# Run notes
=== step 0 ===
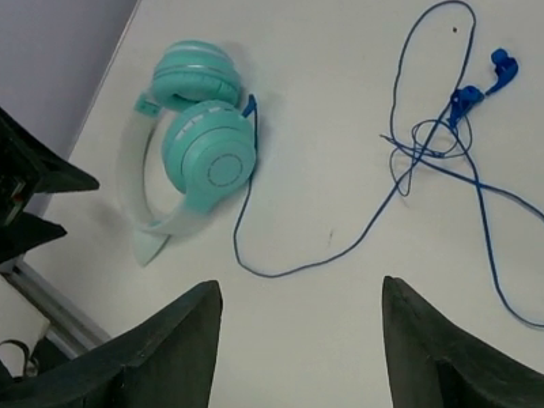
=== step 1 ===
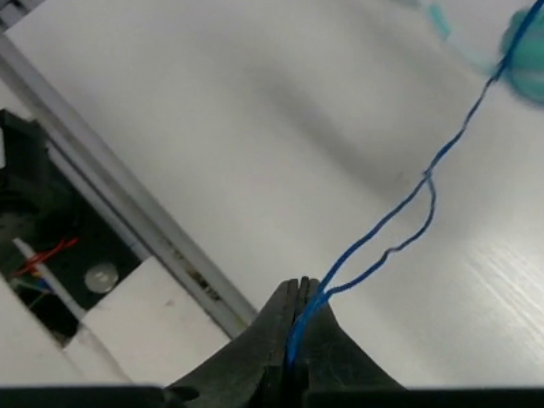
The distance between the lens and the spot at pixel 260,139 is 0.551 metres.
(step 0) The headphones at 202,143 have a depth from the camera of 0.460 metres.
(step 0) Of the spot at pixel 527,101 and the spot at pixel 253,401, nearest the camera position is the spot at pixel 527,101.
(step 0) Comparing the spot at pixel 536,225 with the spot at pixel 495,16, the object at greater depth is the spot at pixel 495,16.
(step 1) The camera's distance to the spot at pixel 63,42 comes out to 0.619 metres.
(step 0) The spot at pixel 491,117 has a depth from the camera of 0.379 metres.
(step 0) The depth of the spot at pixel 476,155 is 0.378 metres.
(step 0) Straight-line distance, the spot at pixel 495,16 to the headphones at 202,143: 0.254 metres.
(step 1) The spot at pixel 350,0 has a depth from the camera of 0.584 metres.
